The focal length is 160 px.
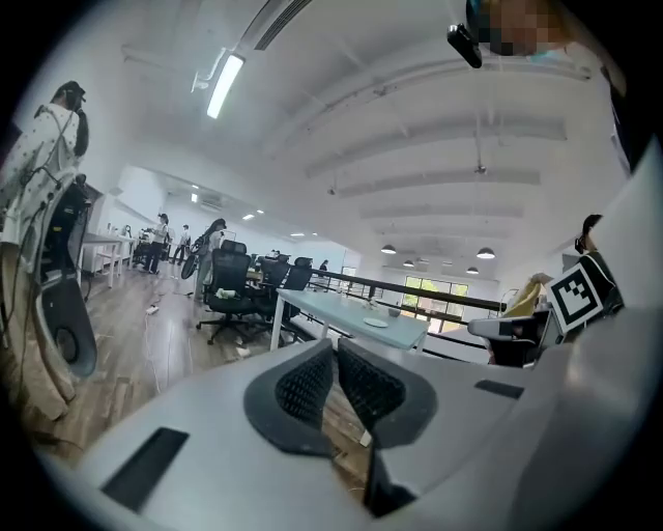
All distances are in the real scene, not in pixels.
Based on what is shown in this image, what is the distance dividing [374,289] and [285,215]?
312.3cm

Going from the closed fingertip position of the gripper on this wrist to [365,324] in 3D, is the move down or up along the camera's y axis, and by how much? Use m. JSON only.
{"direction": "down", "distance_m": 0.282}

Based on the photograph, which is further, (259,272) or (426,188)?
(426,188)

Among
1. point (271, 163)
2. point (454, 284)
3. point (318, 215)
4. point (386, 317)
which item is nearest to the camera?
point (386, 317)

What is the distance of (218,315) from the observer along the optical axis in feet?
6.444

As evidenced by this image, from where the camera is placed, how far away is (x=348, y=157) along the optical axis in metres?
3.100

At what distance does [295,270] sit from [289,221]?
2213 mm

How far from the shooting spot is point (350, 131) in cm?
242.1

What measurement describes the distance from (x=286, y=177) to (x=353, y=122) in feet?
7.142

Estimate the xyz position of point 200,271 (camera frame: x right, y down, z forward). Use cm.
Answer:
(-233.0, 10.9, 229.8)

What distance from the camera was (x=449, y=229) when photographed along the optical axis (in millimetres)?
4749

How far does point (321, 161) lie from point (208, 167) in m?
2.538

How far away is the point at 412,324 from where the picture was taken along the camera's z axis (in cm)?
102.7

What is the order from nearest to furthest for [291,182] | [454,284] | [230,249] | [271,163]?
[230,249], [271,163], [291,182], [454,284]

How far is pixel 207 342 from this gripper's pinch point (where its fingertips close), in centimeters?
192.8

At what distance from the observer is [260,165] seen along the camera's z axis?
10.279 ft

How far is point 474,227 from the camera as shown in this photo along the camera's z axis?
406.1 cm

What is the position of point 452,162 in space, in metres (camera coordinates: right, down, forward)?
(2.572, -2.205, 2.509)

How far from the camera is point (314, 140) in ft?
9.046

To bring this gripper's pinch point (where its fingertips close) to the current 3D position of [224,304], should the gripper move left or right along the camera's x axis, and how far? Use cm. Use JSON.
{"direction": "left", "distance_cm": 115.3}

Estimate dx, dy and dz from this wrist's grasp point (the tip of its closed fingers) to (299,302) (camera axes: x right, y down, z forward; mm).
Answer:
(-252, 229, 1044)

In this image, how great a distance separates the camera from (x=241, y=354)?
1322 millimetres

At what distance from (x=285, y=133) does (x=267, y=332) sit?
11.454 feet

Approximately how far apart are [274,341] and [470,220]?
19.105 ft

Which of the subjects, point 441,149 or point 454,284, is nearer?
point 441,149

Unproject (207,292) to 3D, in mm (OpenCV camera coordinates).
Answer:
(-1452, 327, 1536)

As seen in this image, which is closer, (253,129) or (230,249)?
(230,249)
